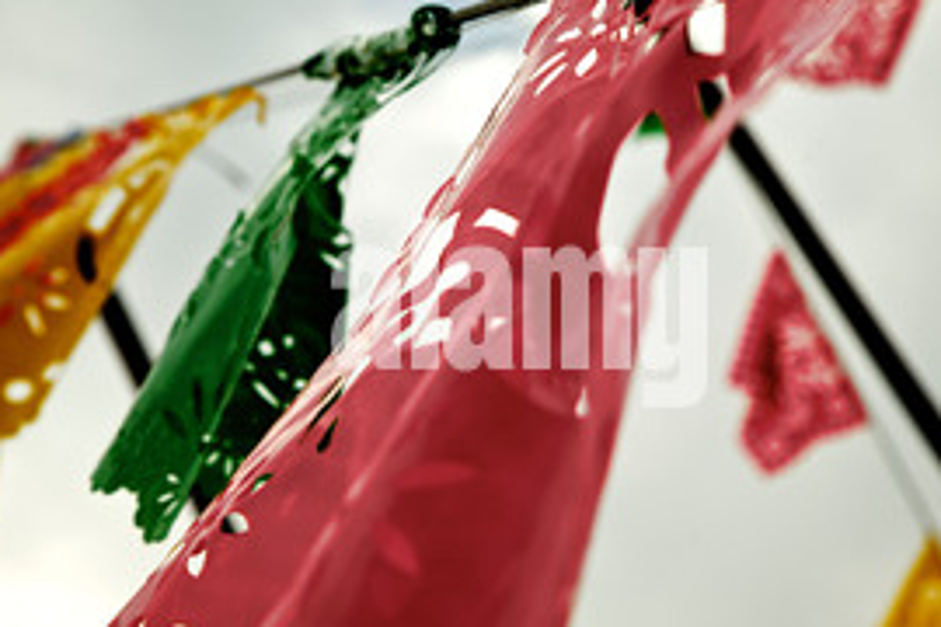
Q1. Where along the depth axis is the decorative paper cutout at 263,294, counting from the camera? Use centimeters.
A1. About 62.7 centimeters

